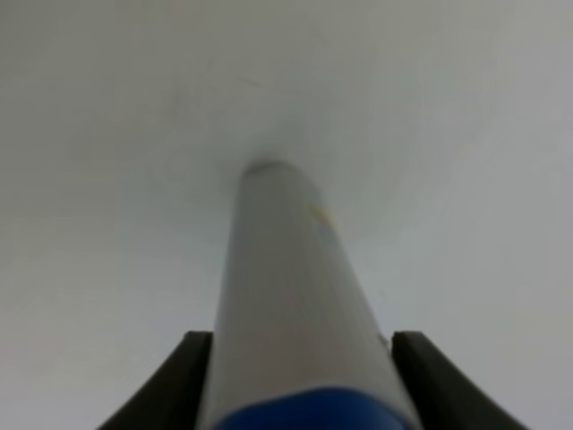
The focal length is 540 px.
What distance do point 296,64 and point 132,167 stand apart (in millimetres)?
69

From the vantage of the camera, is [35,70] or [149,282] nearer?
[35,70]

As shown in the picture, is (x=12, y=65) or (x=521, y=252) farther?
(x=521, y=252)

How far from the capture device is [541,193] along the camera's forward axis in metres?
0.208

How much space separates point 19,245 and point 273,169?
0.098m

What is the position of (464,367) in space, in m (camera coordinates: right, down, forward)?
(0.075, 0.065, 0.232)

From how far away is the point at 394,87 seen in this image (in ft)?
0.630

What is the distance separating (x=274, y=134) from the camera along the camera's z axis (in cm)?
19.5

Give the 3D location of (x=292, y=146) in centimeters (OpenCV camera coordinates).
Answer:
(0.2, -2.4, 19.7)

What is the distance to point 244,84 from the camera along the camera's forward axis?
0.620 ft

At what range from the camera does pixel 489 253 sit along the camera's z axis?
0.705ft

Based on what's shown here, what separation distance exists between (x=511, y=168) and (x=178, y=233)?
0.415 ft

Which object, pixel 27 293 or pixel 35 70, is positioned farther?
pixel 27 293

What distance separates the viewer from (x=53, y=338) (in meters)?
0.217

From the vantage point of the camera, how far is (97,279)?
210 millimetres

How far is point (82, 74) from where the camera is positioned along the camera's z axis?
18.5 centimetres

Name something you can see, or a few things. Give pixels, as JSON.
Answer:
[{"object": "tube", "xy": [300, 305]}]

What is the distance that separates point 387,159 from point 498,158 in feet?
0.135
